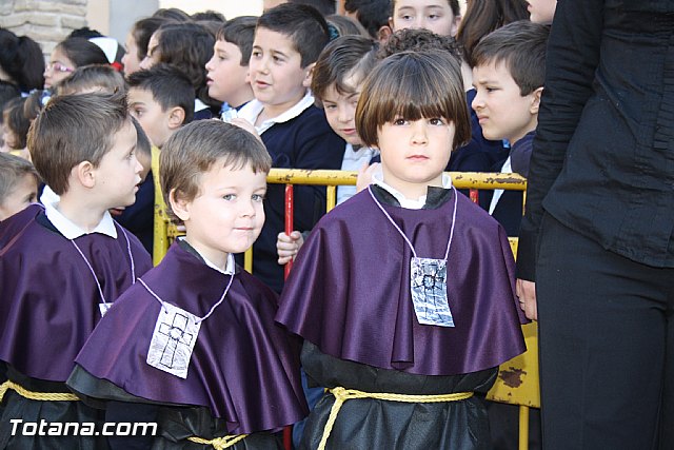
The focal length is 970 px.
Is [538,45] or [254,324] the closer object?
[254,324]

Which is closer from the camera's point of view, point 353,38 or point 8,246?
point 8,246

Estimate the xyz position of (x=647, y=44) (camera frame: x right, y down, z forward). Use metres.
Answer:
(0.77, -0.45, 2.43)

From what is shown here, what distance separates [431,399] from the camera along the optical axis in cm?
307

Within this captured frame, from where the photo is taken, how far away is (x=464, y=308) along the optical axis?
3.09 meters

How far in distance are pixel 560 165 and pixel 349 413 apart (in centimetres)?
103

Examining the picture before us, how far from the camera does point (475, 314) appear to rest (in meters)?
3.10

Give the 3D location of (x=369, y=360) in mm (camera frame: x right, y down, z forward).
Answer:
(99, 417, 2988)

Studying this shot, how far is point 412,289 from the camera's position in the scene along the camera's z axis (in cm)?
301

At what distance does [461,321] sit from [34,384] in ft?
5.50

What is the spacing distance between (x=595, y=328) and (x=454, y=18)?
308 cm

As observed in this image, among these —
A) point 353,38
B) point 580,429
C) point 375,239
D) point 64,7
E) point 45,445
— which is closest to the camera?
point 580,429

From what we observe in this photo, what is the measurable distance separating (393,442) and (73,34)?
6.38 meters

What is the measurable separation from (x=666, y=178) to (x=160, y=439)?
1.83 meters

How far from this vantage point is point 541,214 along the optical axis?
2.78m

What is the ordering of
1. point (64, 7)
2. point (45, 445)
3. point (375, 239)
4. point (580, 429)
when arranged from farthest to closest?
point (64, 7)
point (45, 445)
point (375, 239)
point (580, 429)

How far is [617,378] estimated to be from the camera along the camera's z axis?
253 cm

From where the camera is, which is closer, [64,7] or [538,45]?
[538,45]

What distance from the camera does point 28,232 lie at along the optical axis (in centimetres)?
373

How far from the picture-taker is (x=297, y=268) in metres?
3.11

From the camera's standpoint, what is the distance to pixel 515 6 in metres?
4.72

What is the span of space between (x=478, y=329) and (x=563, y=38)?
0.96m

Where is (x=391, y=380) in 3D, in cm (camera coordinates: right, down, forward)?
(17, 49, 305)
